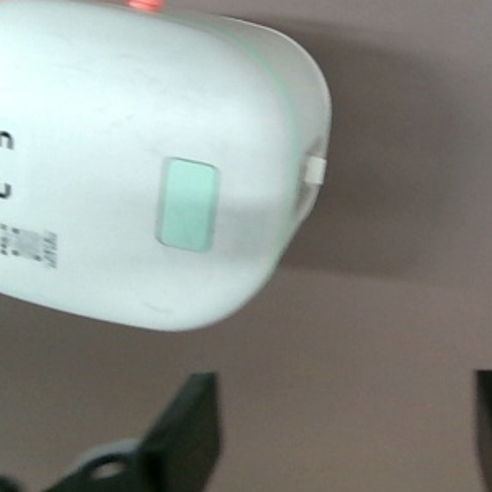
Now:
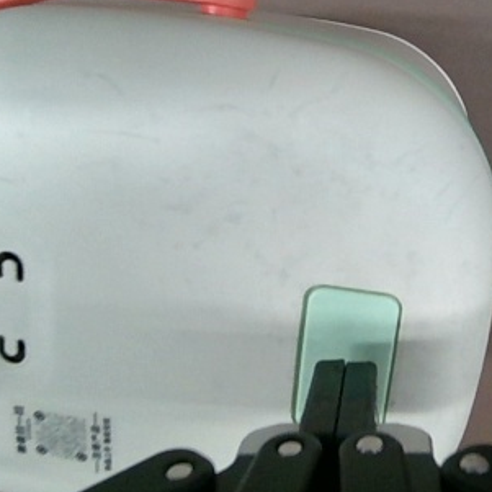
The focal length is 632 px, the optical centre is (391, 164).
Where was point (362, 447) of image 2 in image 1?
on the gripper
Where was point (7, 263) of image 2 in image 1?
[3, 138]
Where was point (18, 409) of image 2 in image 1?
[3, 226]
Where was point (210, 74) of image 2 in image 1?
[119, 38]
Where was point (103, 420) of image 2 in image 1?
[52, 235]
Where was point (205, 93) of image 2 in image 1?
[116, 48]
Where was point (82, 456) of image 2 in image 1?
[38, 258]
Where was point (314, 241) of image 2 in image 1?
[171, 132]
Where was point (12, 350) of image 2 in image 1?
[2, 190]
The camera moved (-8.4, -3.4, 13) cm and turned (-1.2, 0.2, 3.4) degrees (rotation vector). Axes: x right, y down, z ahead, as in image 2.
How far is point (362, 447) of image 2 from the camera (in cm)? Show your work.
Match in image 1: it moves with the camera, so can't triangulate
Depth ≈ 10.8 cm
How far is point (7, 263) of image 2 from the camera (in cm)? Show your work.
Match in image 1: (3, 138)
Lens distortion: small
Corrected for the turn = (3, 138) rotated by (1.2, -0.2, -3.4) degrees = (-2, 148)
Parallax in y = 148 - 263 = -115 px
Pixels from centre = 148 - 164 = -16 px
Depth = (focal length · move down - pixels from centre · move ahead) / parallax = (632 · (-3.4) - (-16) · 13) / (-115) = (-2148.8 - (-208)) / (-115) = -1940.8 / (-115) = 16.9 cm
